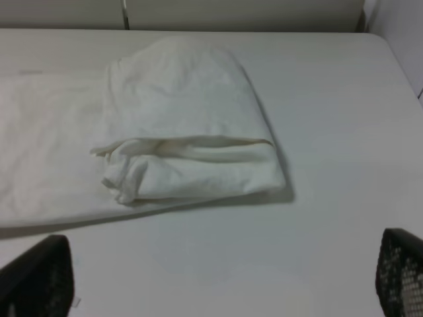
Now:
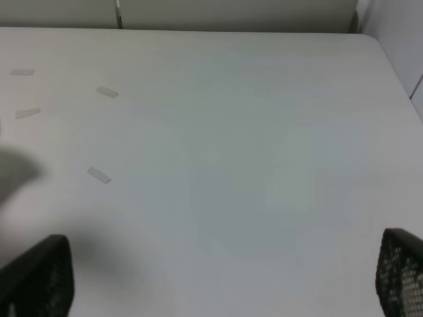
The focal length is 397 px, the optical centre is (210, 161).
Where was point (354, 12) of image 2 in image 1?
[361, 12]
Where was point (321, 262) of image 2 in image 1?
[326, 263]
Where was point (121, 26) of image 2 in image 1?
[128, 27]
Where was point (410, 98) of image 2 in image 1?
[418, 97]
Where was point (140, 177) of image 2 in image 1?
[145, 178]
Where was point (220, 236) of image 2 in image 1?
[225, 236]
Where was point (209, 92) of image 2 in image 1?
[215, 92]
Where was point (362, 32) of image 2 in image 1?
[369, 31]
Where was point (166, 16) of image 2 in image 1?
[172, 17]
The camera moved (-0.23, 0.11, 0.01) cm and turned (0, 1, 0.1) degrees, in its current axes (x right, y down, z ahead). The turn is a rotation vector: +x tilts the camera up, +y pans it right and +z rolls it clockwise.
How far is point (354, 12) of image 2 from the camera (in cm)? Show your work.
Same point in image 1: (361, 12)
Lens distortion: small
Without the rotation = (361, 12) rotated by (0, -1, -0.1) degrees = (353, 13)
Shift in x = 353 − 354 = -1 px, too small to triangulate
Depth ≈ 66.9 cm
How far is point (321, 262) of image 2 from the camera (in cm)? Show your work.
Same point in image 1: (326, 263)
Lens distortion: small
Without the rotation = (326, 263) rotated by (0, -1, -0.1) degrees = (319, 262)
Shift in x = 319 − 321 = -2 px, too small to triangulate
Depth ≈ 39.1 cm
